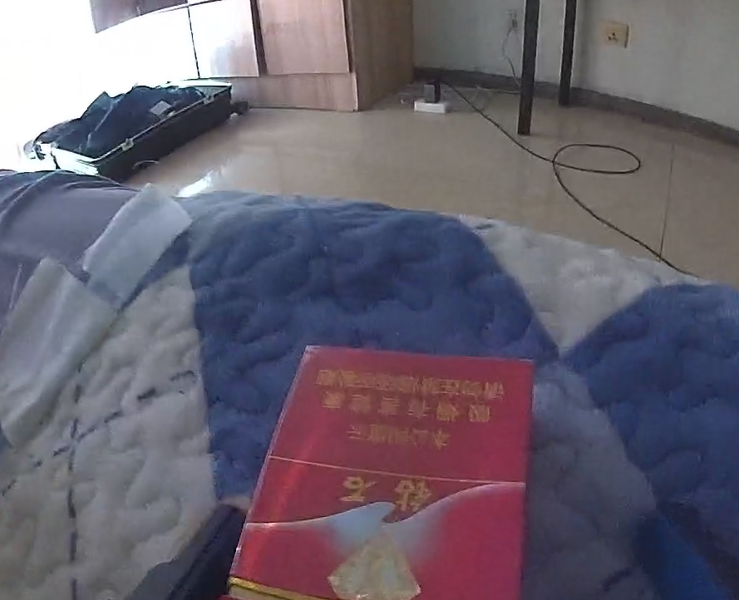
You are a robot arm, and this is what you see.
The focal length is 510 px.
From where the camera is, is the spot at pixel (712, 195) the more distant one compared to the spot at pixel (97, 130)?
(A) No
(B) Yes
(A)
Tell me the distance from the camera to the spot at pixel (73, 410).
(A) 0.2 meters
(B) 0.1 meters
(A)
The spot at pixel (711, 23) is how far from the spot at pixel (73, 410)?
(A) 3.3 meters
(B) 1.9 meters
(B)
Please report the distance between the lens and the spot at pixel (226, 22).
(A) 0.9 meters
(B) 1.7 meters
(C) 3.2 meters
(B)
